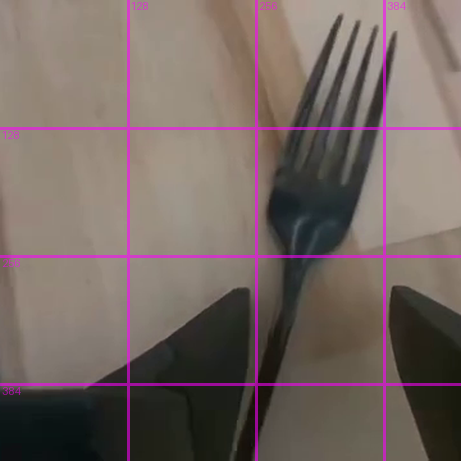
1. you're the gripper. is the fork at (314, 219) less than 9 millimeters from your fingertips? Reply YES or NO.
NO
